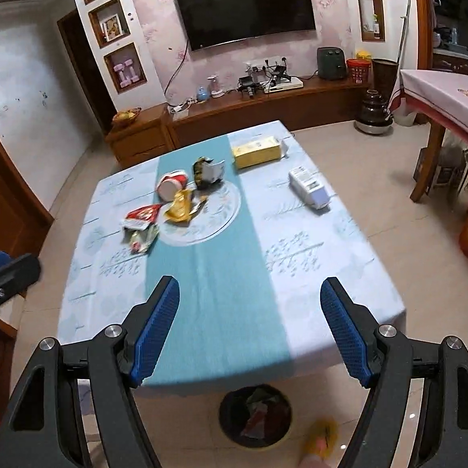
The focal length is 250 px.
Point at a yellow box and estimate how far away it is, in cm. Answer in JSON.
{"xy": [259, 151], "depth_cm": 64.4}
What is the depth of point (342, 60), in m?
1.94
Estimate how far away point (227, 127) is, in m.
2.09
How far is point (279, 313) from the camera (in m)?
0.40
